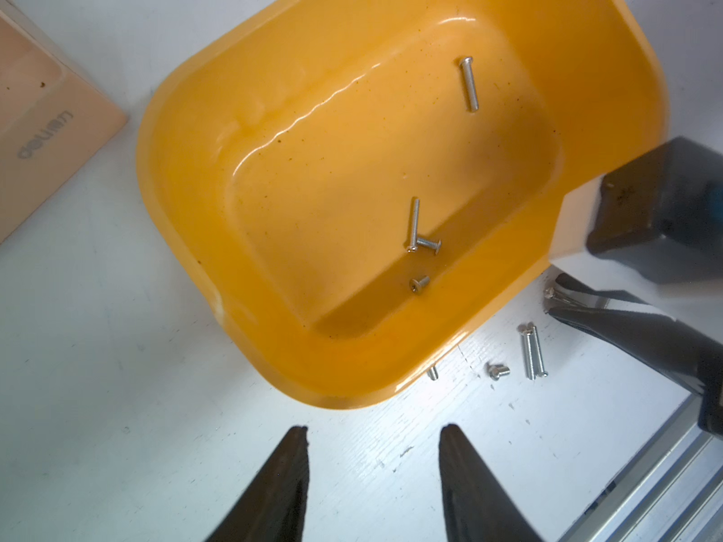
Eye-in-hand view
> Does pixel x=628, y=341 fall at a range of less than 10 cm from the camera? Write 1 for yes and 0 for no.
0
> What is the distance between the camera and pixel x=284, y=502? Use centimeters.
Roughly 7.5 cm from the viewpoint.
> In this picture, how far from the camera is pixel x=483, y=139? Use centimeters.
Depth: 20.6 cm.
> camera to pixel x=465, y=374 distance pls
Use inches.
Depth: 8.0 in.
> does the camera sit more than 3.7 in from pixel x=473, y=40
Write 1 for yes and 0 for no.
1
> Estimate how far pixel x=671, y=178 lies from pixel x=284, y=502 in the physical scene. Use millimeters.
Straight line: 139 mm.
